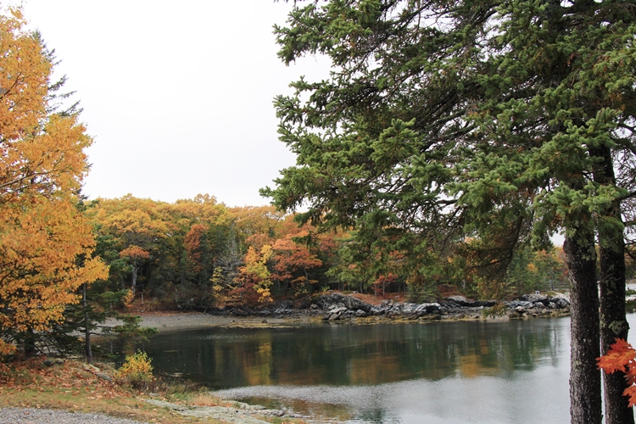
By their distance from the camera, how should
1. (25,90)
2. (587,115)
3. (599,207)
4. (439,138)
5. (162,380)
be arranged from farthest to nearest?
(162,380) → (25,90) → (439,138) → (587,115) → (599,207)

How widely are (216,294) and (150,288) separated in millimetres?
8359

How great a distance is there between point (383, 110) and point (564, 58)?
2.54 metres

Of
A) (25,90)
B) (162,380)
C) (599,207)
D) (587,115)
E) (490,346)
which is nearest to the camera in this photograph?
(599,207)

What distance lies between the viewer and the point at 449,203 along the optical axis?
5875 millimetres

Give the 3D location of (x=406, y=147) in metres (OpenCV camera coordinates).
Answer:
(1.04, -0.75, 5.26)

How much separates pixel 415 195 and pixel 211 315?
167ft

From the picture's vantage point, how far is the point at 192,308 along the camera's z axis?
54.2 m

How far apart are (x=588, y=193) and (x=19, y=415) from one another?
367 inches

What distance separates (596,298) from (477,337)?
25438 millimetres

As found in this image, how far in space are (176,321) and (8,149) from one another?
43302 millimetres

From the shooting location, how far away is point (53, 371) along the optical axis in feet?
42.4

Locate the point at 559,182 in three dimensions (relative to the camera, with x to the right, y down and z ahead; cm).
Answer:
(248, -30, 461)

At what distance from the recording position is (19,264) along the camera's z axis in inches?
366

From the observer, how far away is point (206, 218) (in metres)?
57.8

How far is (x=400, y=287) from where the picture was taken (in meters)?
58.9

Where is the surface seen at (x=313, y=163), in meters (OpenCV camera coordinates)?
(-0.06, -0.63, 5.78)

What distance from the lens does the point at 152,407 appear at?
415 inches

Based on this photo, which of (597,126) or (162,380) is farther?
(162,380)

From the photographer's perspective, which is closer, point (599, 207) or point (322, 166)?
point (599, 207)

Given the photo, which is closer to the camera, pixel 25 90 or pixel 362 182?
pixel 362 182

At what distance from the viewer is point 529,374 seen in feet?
60.2

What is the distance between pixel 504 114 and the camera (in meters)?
4.91
